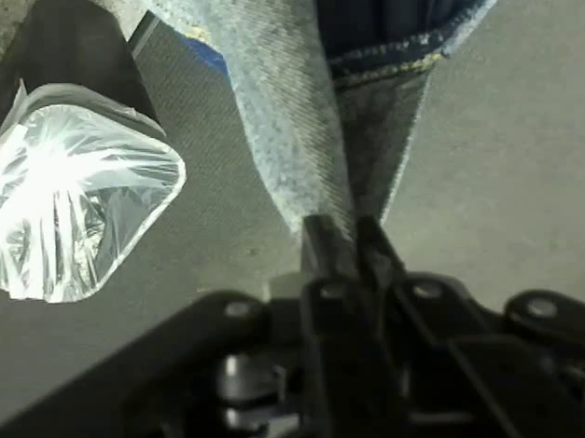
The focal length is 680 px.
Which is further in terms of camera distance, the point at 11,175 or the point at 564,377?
the point at 11,175

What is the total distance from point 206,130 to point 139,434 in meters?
1.60

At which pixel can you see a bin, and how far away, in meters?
(63, 50), 1.112 meters

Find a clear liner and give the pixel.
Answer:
(58,199)

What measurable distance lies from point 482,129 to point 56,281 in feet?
4.17

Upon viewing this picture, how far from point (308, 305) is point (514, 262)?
2.41 metres

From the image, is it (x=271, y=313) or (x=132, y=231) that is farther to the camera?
(x=132, y=231)

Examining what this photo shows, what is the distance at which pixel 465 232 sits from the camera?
7.350ft

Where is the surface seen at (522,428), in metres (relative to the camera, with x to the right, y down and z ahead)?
(0.028, 0.026, 0.091)

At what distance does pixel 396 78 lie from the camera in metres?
0.17

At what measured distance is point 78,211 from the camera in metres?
1.18

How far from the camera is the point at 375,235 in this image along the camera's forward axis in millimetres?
158

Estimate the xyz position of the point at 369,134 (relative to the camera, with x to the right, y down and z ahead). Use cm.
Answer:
(1.8, -2.1, 17.1)

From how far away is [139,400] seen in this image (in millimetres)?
98

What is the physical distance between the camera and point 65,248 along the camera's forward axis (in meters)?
1.16

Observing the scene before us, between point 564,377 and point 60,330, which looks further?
point 60,330

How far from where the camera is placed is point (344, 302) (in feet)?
0.41

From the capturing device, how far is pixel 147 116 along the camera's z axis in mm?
1081

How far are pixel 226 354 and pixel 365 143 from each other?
76 millimetres
